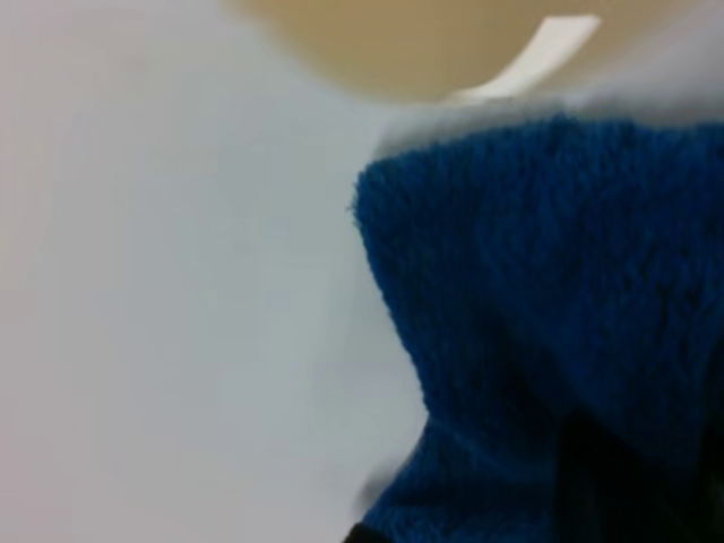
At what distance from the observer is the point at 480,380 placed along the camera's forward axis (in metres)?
0.12

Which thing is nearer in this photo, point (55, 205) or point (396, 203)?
point (396, 203)

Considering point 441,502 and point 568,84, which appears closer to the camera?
point 568,84

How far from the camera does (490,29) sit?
0.11 metres

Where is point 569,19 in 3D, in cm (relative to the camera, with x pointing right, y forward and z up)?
(3.4, 11.1, 4.1)

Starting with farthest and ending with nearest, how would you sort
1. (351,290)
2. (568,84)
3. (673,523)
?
(351,290) → (568,84) → (673,523)

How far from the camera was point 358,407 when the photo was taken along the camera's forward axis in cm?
14.6

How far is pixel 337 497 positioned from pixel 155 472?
0.04 meters

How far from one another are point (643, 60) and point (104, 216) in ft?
0.34

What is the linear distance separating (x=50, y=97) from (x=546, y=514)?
125 mm

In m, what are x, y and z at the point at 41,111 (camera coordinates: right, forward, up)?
(-0.062, 0.137, 0.033)

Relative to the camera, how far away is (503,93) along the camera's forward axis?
0.383ft

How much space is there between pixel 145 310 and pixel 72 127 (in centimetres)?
4.0

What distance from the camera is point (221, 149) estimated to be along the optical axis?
0.431 ft

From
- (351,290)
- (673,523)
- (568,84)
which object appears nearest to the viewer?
(673,523)

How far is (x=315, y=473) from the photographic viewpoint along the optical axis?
0.15 metres

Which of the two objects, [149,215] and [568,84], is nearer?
[568,84]

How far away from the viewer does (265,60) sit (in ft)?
0.40

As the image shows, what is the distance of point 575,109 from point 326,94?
4.3cm

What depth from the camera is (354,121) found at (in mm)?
123

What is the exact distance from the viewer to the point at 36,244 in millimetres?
150

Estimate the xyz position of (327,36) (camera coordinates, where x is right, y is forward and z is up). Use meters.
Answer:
(-0.005, 0.120, 0.042)
